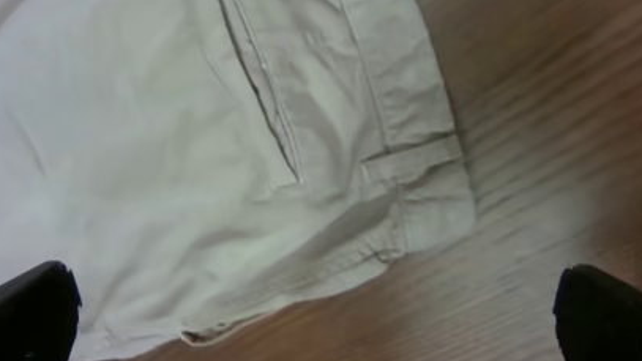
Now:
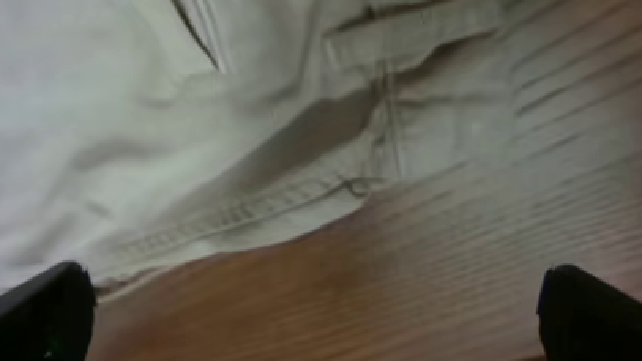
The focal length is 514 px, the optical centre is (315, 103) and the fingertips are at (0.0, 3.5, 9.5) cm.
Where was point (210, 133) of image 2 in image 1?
[291, 221]
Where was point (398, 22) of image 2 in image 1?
[403, 154]
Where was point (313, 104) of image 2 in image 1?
[354, 204]
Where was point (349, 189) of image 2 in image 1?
[377, 257]
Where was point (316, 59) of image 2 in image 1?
[356, 176]
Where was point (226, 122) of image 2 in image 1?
[301, 213]
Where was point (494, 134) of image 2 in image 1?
[464, 220]
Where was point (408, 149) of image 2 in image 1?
[412, 230]
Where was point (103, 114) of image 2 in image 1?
[222, 210]
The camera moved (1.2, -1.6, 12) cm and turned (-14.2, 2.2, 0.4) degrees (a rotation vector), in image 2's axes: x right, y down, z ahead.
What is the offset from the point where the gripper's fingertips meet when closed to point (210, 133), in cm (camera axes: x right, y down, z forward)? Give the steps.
Match in image 1: (291, 221)
Lens distortion: small
Corrected for the turn = (291, 221) rotated by (14.2, -2.2, -0.4) degrees = (272, 92)
Parallax in x = 272 − 210 = 62 px
Pixels from centre = 272 − 315 = -43 px
Depth = (focal length × move right − pixels from centre × move ahead) ÷ parallax = (514 × 1.2 − (-43) × 12) ÷ 62 = (616.8 − (-516)) ÷ 62 = 1132.8 ÷ 62 = 18.3 cm
Right of the camera = (x − centre x) × depth ÷ focal length = (210 − 315) × 18.3 ÷ 514 = -3.7 cm
Down from the camera = (y − centre y) × depth ÷ focal length = (133 − 103) × 18.3 ÷ 514 = 1.1 cm
Offset = (right, down, depth) − fingertips = (-3.7, 1.1, 18.3) − (0.0, 3.5, 9.5) = (-3.7, -2.4, 8.8) cm
Between the fingers? no
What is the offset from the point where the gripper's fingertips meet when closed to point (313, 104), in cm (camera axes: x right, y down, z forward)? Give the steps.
Match in image 1: (354, 204)
Lens distortion: small
Corrected for the turn = (354, 204) rotated by (14.2, -2.2, -0.4) degrees = (334, 75)
Parallax in y = 75 − 104 = -29 px
Pixels from centre = 75 − 103 = -28 px
Depth = (focal length × move down − pixels from centre × move ahead) ÷ parallax = (514 × (-1.6) − (-28) × 12) ÷ (-29) = (-822.4 − (-336)) ÷ (-29) = -486.4 ÷ (-29) = 16.8 cm
Right of the camera = (x − centre x) × depth ÷ focal length = (313 − 315) × 16.8 ÷ 514 = -0.1 cm
Down from the camera = (y − centre y) × depth ÷ focal length = (104 − 103) × 16.8 ÷ 514 = 0.0 cm
Offset = (right, down, depth) − fingertips = (-0.1, 0.0, 16.8) − (0.0, 3.5, 9.5) = (-0.1, -3.5, 7.3) cm
Between the fingers? no
